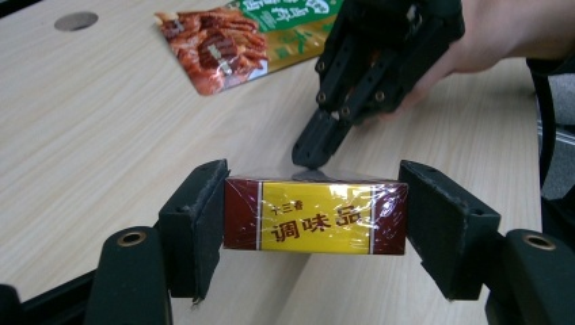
Compute the depth of the red-and-yellow seasoning box located at (315, 217) in camera coordinates. Answer: 8.7 cm
Please determine how far apart the red-and-yellow seasoning box located at (315, 217) and the spot at (383, 106) are. Answer: 11.0 cm
Where along the depth axis is the spot at (134, 201), counting from the camera? Answer: 21.1 cm
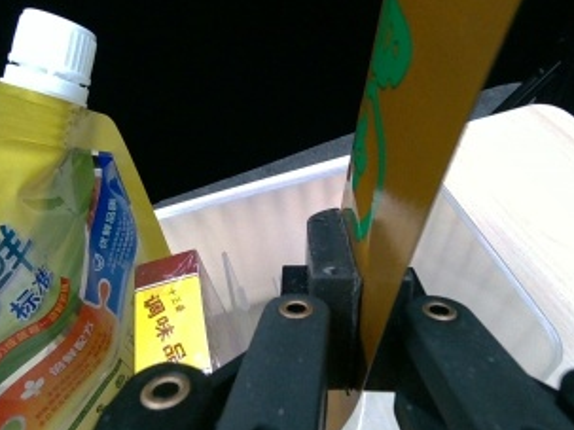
Compute the depth of the yellow spouted pouch located at (6, 260) in camera coordinates. Answer: 11.7 cm
Please determine how far apart the spot at (107, 171) and the spot at (252, 281) are. Answer: 12.9 cm
Where along the depth axis is the spot at (224, 89), counting from the camera? Answer: 84.9 cm
